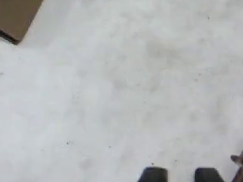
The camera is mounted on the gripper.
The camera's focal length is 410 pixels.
Range to the point at (189, 134)? Give it in millimetres. A rough figure will do.
Answer: 186 mm
Less than 100 mm between the lens and the point at (134, 36)? (yes/no)
Answer: No
Estimate the distance between the camera and the point at (153, 46). Give it in millimetres. A rough figure will do.
Answer: 216 mm
What's the camera's distance to the point at (39, 127)? Give it in millimetres. A rough figure will do.
Answer: 236 mm
Which one is more distant from the lens: the point at (157, 116) or the point at (96, 28)?
Answer: The point at (96, 28)
how far away is the point at (153, 46) from the point at (134, 36)
Give it in millimetres. A rough figure will do.
Answer: 15 mm
How far do you reckon the point at (189, 134) is from the point at (157, 116)? Give it in millimetres. A rough figure will do.
Answer: 20 mm
Could you estimate how far the point at (52, 173) is from the camera? Give it in millimetres. A rough figure will do.
Answer: 219 mm
